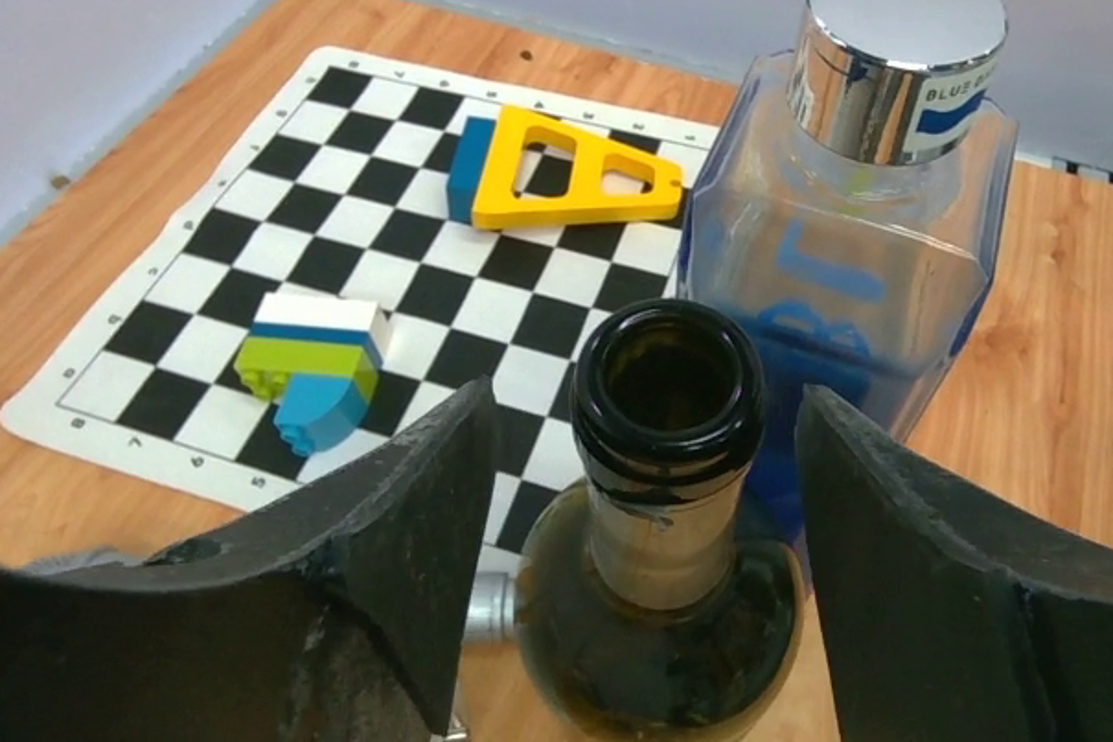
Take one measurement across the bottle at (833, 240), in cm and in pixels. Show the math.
True size ≈ 5.9 cm
Edges: (699, 177), (977, 309)
Apparent size = √((977 - 699)² + (309 - 177)²) = 308 px
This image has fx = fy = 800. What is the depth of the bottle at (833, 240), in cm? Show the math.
Distance from the camera = focal length × true size / apparent size = 800 × 5.9 / 308 = 15.3 cm
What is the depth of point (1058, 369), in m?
0.453
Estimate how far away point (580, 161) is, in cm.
50.8
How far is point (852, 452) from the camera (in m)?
0.110
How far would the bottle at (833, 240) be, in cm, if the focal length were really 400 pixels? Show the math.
Distance from the camera = focal length × true size / apparent size = 400 × 5.9 / 308 = 7.7 cm
